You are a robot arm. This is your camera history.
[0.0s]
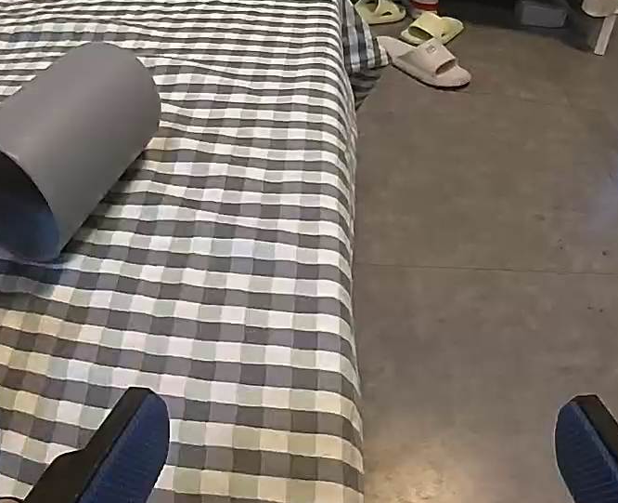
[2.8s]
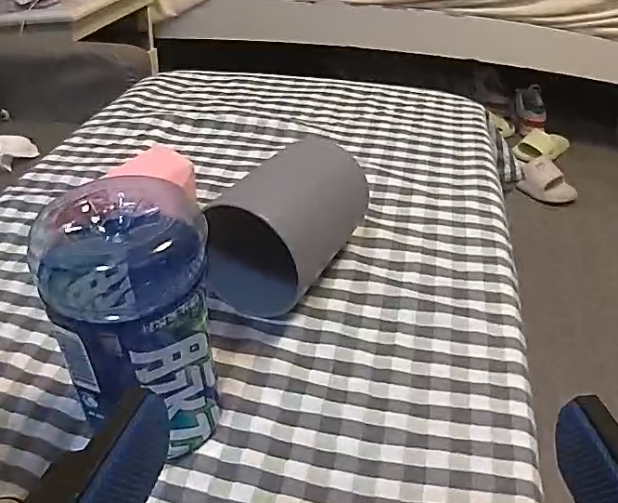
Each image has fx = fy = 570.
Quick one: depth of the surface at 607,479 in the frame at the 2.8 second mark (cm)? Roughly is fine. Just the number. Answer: 8
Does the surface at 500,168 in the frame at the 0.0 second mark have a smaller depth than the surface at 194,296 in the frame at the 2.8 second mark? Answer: No
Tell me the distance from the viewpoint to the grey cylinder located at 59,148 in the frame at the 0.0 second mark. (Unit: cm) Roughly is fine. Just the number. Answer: 23
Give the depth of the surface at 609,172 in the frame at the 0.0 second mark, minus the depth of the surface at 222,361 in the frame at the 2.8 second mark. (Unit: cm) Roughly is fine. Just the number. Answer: 90
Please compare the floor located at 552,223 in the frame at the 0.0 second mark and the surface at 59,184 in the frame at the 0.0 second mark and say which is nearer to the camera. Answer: surface at 59,184 in the frame at the 0.0 second mark
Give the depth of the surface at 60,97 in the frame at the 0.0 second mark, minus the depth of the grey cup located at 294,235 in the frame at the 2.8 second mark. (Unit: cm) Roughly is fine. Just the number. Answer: -5
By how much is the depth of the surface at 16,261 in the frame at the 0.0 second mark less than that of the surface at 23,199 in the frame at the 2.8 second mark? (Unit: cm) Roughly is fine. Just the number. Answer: 16
